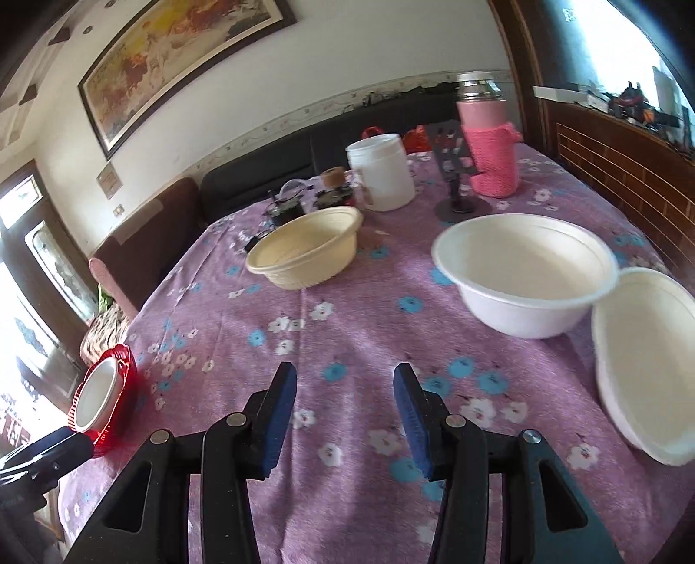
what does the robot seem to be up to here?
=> it looks like it's getting ready to pick up or sort the bowls, though it isn't holding anything yet.
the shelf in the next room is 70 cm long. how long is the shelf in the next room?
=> 70 cm
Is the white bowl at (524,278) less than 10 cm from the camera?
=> No
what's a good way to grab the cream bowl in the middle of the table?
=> pinch its rim with one finger inside and one outside, then lift it gently and keep it level.
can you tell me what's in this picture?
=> a black two-fingered gripper is over a table with a purple floral cloth, with several pale bowls, a white jar, a pink flask and a red basket on it, and a dark sofa and a framed painting behind.
